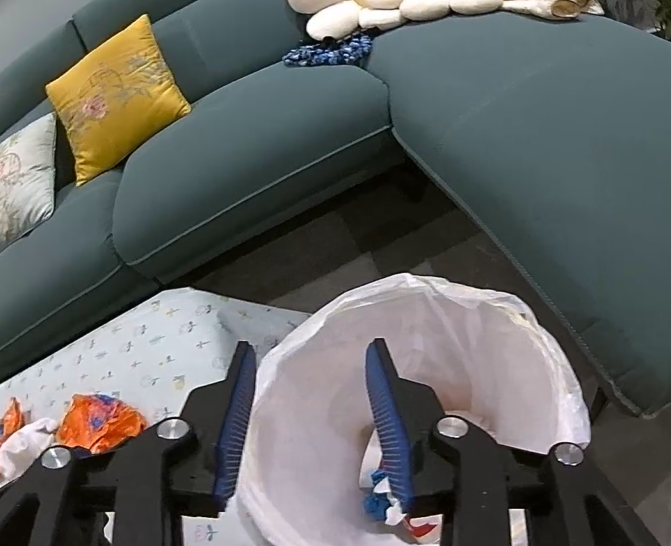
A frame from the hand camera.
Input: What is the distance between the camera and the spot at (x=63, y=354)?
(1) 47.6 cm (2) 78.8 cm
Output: (1) 47.6 cm
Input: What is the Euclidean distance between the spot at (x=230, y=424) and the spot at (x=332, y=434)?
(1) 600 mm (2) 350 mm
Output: (2) 350 mm
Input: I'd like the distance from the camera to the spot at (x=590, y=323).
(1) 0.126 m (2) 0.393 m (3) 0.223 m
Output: (2) 0.393 m
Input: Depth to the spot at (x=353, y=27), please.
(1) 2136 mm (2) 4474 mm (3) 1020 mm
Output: (3) 1020 mm
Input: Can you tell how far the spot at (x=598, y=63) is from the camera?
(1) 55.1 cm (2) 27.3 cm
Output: (1) 55.1 cm
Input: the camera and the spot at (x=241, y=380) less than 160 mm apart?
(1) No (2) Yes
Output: (2) Yes
